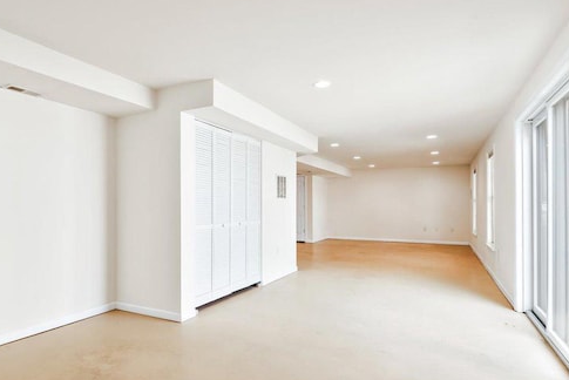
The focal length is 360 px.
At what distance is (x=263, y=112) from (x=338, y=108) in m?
0.97

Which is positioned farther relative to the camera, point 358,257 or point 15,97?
point 358,257

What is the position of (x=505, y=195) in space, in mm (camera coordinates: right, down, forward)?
(2940, 81, 5132)

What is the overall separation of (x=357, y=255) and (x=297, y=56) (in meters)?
6.44

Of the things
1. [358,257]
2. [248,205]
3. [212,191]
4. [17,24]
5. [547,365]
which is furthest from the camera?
[358,257]

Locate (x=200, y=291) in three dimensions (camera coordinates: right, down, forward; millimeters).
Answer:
(-987, 1177, 4043)

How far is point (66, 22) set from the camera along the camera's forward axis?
236 cm

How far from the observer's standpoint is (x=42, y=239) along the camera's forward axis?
3.29m

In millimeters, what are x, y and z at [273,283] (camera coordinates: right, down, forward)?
(-183, 1466, 5584)

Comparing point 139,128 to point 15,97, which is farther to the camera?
point 139,128

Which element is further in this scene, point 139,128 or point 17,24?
point 139,128

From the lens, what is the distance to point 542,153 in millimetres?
3979

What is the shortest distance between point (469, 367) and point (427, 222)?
937cm

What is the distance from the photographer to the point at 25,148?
3157 millimetres

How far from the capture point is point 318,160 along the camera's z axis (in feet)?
30.3

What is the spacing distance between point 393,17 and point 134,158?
296 centimetres

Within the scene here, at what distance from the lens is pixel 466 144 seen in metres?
7.74

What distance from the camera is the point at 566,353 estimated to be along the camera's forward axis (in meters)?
3.01

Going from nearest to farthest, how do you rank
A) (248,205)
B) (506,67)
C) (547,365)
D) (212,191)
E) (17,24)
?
(17,24) < (547,365) < (506,67) < (212,191) < (248,205)

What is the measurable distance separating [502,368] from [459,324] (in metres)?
1.04

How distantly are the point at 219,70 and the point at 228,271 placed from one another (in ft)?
8.30

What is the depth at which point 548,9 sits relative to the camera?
2.48 meters

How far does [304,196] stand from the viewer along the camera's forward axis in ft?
37.7
